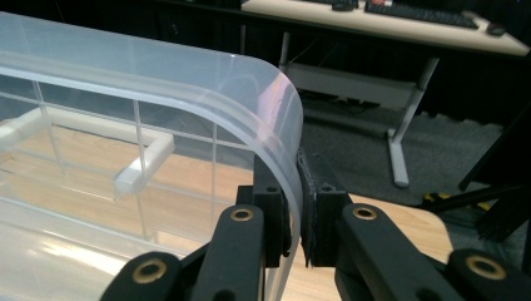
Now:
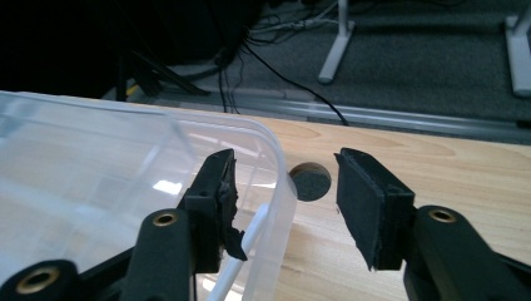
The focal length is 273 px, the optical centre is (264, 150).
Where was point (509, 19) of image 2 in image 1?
[389, 131]
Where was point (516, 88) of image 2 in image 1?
[396, 180]
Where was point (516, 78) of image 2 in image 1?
[396, 173]
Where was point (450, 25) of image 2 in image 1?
[353, 126]
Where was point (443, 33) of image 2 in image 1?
[349, 131]
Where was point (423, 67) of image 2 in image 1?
[335, 153]
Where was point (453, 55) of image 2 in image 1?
[356, 149]
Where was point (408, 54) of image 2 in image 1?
[325, 142]
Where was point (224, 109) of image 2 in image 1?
hidden
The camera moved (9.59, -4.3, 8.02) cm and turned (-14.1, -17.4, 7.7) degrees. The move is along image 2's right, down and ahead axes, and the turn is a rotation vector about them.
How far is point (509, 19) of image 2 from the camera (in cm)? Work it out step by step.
Match in image 1: (389, 131)
Lens distortion: small
Corrected for the turn = (389, 131) rotated by (14.1, 17.4, -7.7) degrees = (513, 19)
Disparity in x = 513 − 509 = 4 px, too small to triangulate
Estimated depth ≈ 128.7 cm
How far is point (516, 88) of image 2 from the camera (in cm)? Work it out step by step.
Match in image 1: (396, 180)
Lens distortion: small
Corrected for the turn = (396, 180) rotated by (14.1, 17.4, -7.7) degrees = (522, 82)
Disparity in x = 522 − 516 = 6 px, too small to triangulate
Estimated depth ≈ 105.2 cm
